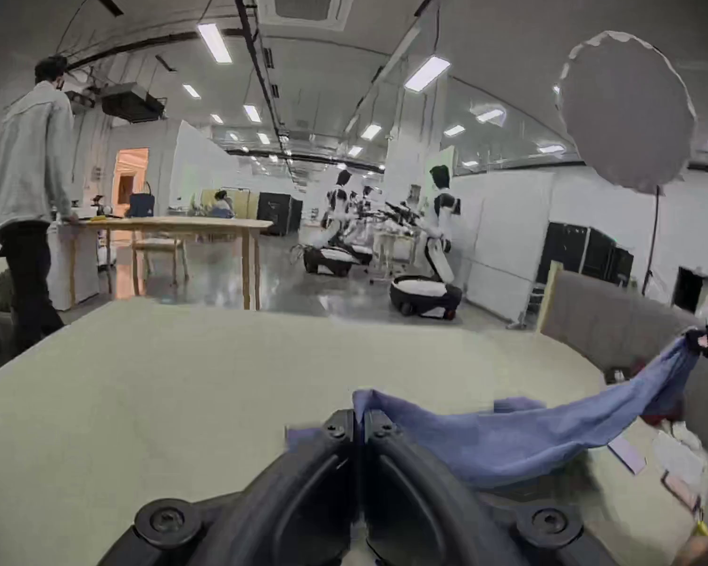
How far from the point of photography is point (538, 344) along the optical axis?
3.238 feet

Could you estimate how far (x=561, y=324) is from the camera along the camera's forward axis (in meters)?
1.003

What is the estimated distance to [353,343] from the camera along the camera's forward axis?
2.741ft

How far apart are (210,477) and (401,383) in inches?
18.74

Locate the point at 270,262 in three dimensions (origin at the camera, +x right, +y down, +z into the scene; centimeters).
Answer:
(-140.6, -34.9, 438.1)

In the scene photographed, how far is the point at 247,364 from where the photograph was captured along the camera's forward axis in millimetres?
615

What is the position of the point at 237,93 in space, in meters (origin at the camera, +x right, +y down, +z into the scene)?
(-3.431, -5.606, 6.151)

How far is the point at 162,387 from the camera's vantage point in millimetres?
447

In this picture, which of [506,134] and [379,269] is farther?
[506,134]

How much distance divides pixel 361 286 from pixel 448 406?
297.4 cm

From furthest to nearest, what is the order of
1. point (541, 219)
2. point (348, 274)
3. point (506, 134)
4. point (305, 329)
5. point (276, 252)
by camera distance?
point (506, 134) → point (276, 252) → point (348, 274) → point (541, 219) → point (305, 329)

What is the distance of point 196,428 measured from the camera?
1.223 ft

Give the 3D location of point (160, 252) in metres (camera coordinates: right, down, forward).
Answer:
(-2.011, -0.341, 2.322)

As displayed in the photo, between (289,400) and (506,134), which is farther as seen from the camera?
(506,134)

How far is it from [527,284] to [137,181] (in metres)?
8.157

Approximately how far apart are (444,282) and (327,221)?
1980mm

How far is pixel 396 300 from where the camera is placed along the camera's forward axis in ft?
8.688

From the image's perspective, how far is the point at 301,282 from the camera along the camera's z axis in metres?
3.389

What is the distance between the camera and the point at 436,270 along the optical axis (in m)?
2.642

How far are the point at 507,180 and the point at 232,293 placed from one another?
3370 mm

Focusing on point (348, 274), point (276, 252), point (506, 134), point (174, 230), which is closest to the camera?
point (174, 230)

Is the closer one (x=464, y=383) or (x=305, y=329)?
(x=464, y=383)

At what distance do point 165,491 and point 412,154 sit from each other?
6.421 metres
